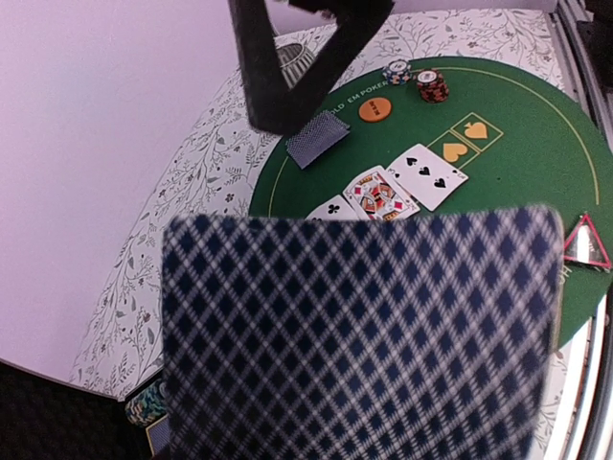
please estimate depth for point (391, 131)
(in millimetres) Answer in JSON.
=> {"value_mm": 415}
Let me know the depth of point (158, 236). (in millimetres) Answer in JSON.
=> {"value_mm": 536}
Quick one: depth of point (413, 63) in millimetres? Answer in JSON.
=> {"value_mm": 468}
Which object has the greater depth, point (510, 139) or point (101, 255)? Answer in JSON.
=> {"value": "point (101, 255)"}
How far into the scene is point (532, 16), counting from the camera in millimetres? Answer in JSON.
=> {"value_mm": 413}
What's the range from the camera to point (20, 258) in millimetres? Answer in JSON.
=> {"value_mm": 404}
